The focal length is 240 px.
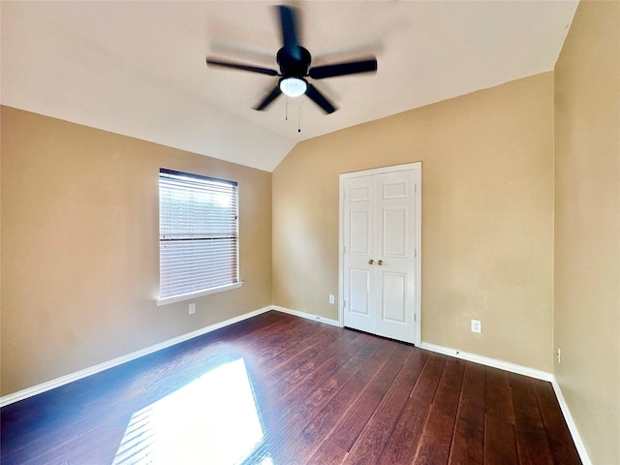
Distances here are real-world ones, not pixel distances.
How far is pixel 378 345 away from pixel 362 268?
950 mm

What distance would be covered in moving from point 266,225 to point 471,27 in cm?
340

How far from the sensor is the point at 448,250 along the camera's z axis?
8.76 ft

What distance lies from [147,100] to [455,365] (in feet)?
13.4

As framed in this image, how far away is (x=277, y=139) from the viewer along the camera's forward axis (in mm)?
3711

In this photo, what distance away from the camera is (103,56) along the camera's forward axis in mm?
1923

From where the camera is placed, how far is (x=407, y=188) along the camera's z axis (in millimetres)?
2920

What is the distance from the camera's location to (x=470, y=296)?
2.54 m

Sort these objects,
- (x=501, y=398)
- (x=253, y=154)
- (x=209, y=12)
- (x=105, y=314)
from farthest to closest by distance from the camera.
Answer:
(x=253, y=154)
(x=105, y=314)
(x=501, y=398)
(x=209, y=12)

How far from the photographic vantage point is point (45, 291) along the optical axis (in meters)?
2.12

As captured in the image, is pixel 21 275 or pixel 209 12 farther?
pixel 21 275

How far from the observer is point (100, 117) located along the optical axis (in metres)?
2.32

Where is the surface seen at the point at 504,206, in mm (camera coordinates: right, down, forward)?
(1896, -251, 2361)

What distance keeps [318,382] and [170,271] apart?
2.14 meters

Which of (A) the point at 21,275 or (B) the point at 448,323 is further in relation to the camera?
(B) the point at 448,323

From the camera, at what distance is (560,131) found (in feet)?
6.47

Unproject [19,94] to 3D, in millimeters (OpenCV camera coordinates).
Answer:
(-2293, -1091, 1912)

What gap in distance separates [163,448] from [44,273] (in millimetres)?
1814

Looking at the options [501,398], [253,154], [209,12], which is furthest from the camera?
[253,154]

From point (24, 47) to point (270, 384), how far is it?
10.4ft

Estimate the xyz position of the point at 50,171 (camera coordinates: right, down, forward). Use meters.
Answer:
(-2.29, -0.54, 2.14)

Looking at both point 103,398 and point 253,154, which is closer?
point 103,398

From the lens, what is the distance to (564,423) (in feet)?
5.59
